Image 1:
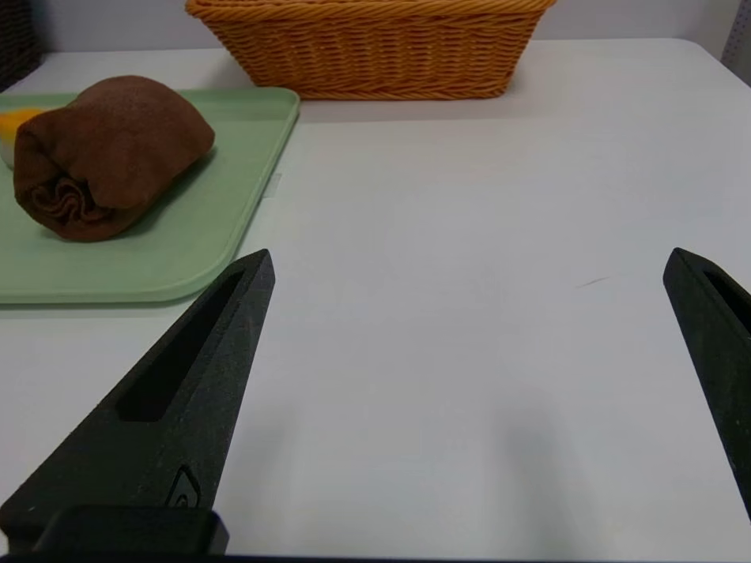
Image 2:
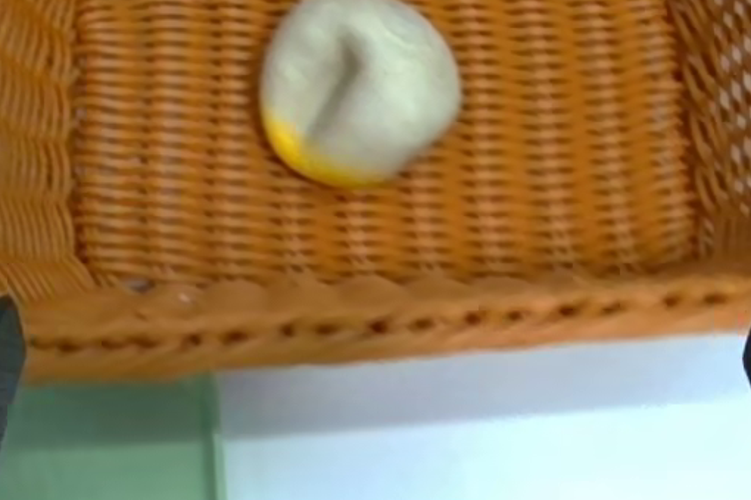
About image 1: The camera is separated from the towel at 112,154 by 273 mm.
